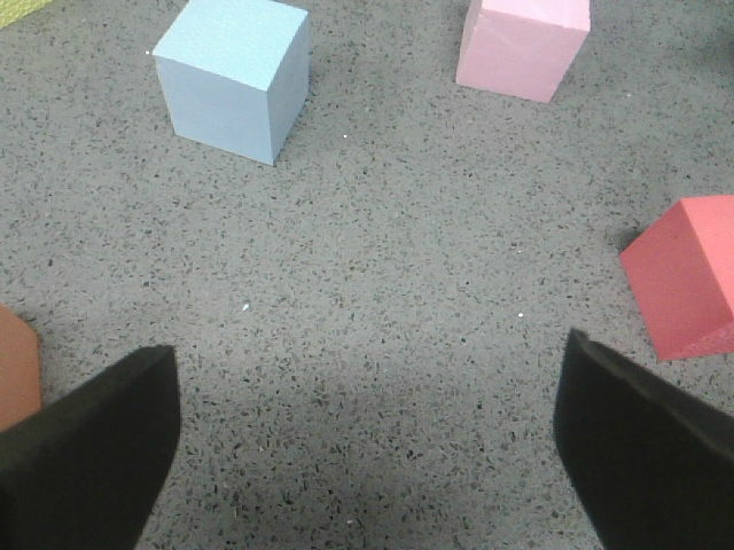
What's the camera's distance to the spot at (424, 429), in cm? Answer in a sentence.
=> The spot at (424, 429) sits about 26.2 cm away.
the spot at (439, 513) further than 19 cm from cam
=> Yes
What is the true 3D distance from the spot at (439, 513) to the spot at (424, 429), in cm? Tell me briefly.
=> 3.6 cm or so.
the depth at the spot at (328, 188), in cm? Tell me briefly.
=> Approximately 32.0 cm.
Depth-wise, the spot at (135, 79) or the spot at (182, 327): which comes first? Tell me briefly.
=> Going with the spot at (182, 327).
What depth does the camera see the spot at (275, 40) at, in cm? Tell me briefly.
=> Maybe 28.6 cm.
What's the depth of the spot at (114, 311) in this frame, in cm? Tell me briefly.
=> Depth: 27.3 cm.
